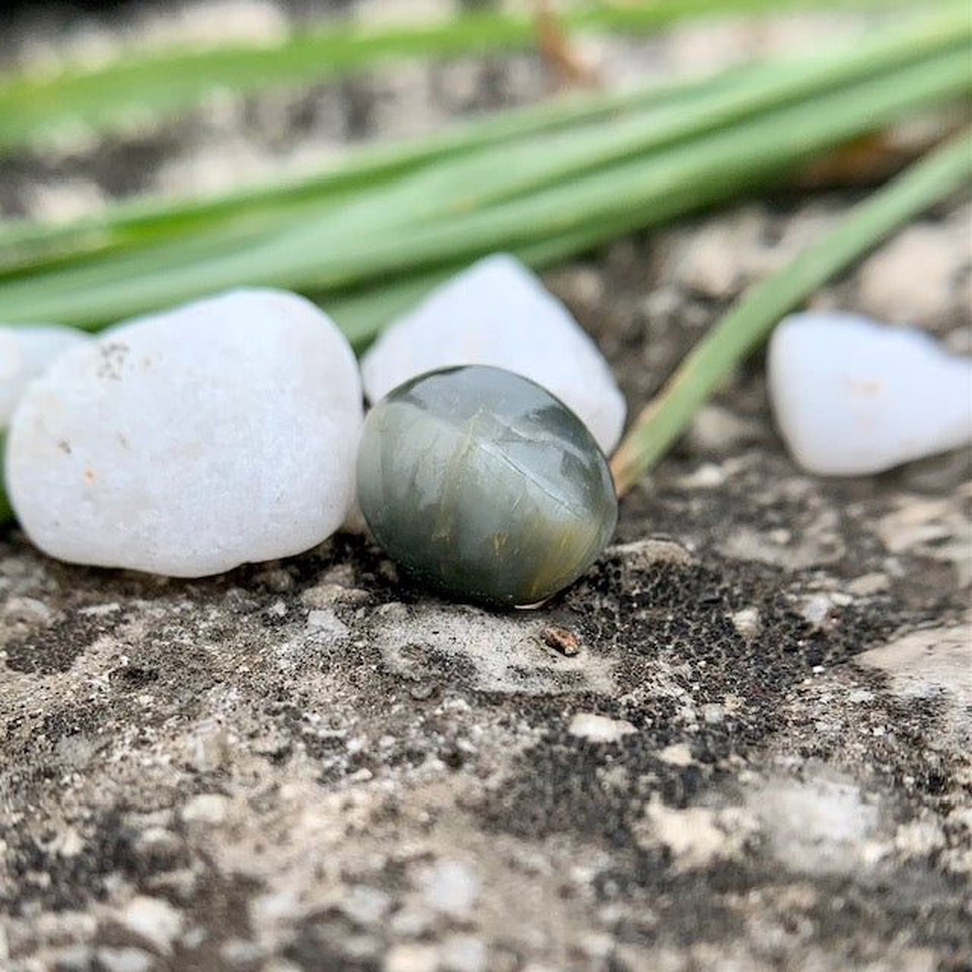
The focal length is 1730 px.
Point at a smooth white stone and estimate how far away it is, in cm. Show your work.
Pixel: (501, 339)
Edge pixels: (395, 321), (608, 369)
Size in the image = sqrt((608 - 395)^2 + (369 - 321)^2) = 218 px
True size: about 1.3 cm
Distance = focal length * true size / size in the image = 1730 * 1.3 / 218 = 10.3 cm
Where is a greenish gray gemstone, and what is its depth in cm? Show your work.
Pixel: (485, 486)
Edge pixels: (366, 419), (600, 550)
Size in the image = sqrt((600 - 366)^2 + (550 - 419)^2) = 268 px
True size: about 1.4 cm
Distance = focal length * true size / size in the image = 1730 * 1.4 / 268 = 9.0 cm
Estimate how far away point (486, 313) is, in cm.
10.3
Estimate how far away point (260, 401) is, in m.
0.093
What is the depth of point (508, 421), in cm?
8.8
